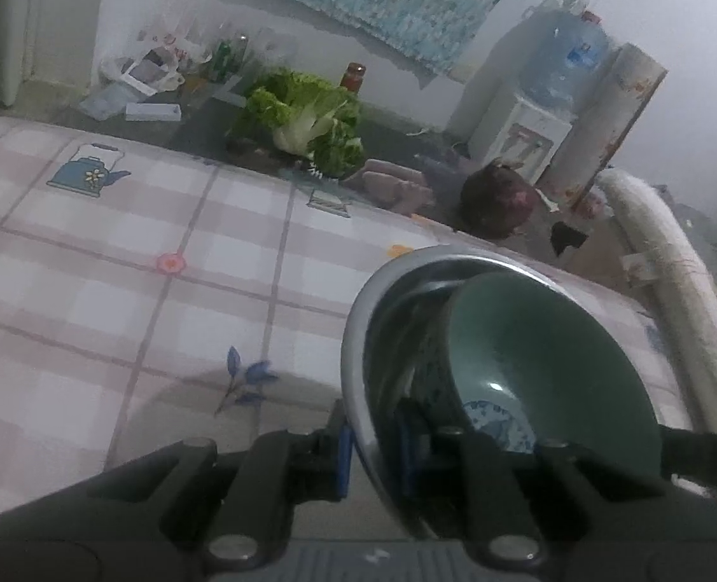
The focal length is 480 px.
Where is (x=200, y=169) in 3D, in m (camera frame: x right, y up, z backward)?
(-0.145, 0.111, -0.408)

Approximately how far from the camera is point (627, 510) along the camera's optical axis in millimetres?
62

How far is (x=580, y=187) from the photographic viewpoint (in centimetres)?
190.9

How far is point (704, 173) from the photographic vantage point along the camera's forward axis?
1915 mm

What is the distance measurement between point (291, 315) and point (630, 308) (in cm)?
44.2

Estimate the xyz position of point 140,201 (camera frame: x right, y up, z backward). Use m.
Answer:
(-0.176, 0.072, -0.351)

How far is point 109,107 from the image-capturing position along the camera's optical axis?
4.240ft

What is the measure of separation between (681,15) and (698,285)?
1773 millimetres

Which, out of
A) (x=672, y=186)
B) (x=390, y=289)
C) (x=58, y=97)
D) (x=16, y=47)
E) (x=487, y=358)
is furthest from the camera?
(x=672, y=186)

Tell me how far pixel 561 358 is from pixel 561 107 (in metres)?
1.79

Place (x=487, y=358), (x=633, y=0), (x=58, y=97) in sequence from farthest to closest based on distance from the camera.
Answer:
1. (x=633, y=0)
2. (x=58, y=97)
3. (x=487, y=358)

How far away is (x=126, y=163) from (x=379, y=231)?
0.24 m

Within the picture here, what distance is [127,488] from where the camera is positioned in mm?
74

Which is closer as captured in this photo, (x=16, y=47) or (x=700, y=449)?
(x=700, y=449)

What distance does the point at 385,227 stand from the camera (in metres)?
0.44

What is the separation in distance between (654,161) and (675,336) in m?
1.84

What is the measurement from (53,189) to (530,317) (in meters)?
0.36

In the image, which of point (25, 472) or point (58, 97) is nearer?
point (25, 472)

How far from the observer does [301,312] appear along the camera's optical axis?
1.094 ft

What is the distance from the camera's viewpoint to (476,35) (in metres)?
1.72

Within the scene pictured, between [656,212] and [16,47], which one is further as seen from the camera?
[16,47]

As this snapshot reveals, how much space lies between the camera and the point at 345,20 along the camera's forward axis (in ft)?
5.55

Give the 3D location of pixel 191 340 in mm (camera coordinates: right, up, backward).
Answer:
(-104, -31, -283)
